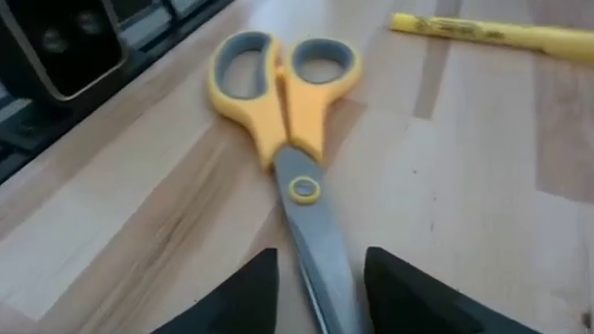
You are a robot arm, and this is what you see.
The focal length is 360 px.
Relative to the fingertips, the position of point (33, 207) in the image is higher.
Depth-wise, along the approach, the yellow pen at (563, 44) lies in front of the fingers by 0.082 meters.
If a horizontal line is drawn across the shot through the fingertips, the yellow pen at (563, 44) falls above it.
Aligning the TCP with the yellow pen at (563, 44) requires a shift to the right.
